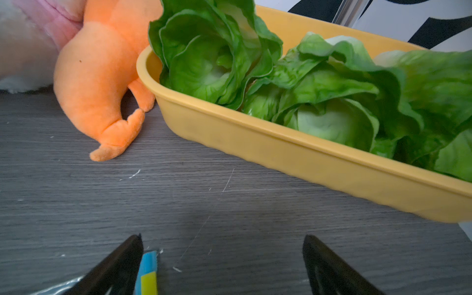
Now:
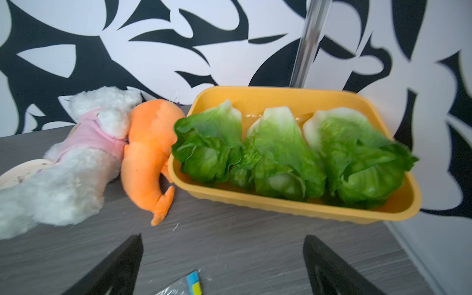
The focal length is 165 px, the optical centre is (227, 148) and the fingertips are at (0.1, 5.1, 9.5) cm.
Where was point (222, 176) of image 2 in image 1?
[231, 103]
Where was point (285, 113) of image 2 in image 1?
[342, 37]
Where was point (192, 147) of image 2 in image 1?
[188, 28]
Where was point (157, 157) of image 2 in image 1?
[125, 56]
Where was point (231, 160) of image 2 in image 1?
[254, 72]
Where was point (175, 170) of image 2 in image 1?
[148, 71]
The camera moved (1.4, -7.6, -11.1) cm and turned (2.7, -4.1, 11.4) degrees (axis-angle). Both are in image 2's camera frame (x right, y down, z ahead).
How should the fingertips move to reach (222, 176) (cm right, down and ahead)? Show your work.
Same point in image 1: (231, 103)
Lens distortion: small
Without the rotation = (231, 103) rotated by (-2.7, 4.1, -11.4) degrees = (235, 110)
Parallax in y = 110 - 176 = -66 px
Pixels from centre = 110 - 148 = -38 px
Depth = (focal length * move down - pixels from centre * move ahead) / parallax = (165 * (-7.6) - (-38) * (-11.1)) / (-66) = (-1254 - 421.8) / (-66) = -1675.8 / (-66) = 25.4 cm
Right of the camera ~ -0.7 cm
Down from the camera ~ 4.0 cm
Offset = (right, down, depth) - fingertips = (-0.7, 4.0, 25.4) - (0.1, 5.1, 9.5) = (-0.8, -1.1, 15.9) cm
Would the fingertips close on that exact spot? no
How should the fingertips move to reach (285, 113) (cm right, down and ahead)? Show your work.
Same point in image 1: (342, 37)
Lens distortion: small
Without the rotation = (342, 37) rotated by (-2.7, 4.1, -11.4) degrees = (332, 21)
Parallax in y = 21 - 113 = -92 px
Pixels from centre = 21 - 148 = -127 px
Depth = (focal length * move down - pixels from centre * move ahead) / parallax = (165 * (-7.6) - (-127) * (-11.1)) / (-92) = (-1254 - 1409.7) / (-92) = -2663.7 / (-92) = 29.0 cm
Right of the camera ~ 10.2 cm
Down from the camera ~ -5.8 cm
Offset = (right, down, depth) - fingertips = (10.2, -5.8, 29.0) - (0.1, 5.1, 9.5) = (10.1, -10.9, 19.5) cm
Would the fingertips close on that exact spot? no
